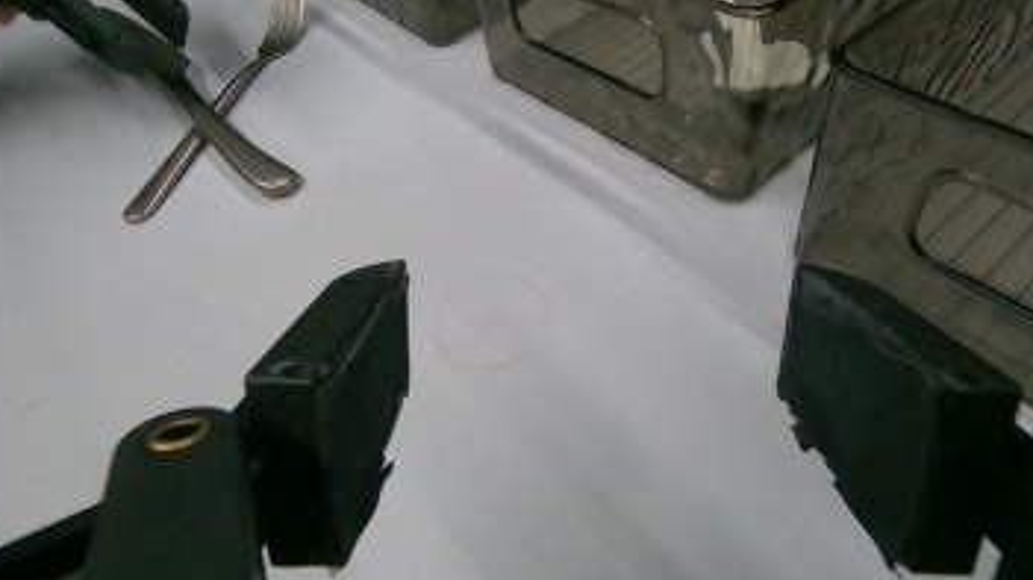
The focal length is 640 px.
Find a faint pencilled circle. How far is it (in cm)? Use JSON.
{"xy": [492, 322], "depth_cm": 21.7}
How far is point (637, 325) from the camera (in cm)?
20.8
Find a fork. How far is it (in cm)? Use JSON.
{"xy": [286, 13], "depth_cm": 39.2}
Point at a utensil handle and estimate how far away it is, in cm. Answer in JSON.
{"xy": [163, 184], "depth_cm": 29.5}
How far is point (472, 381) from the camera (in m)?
0.203
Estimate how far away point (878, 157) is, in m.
0.166
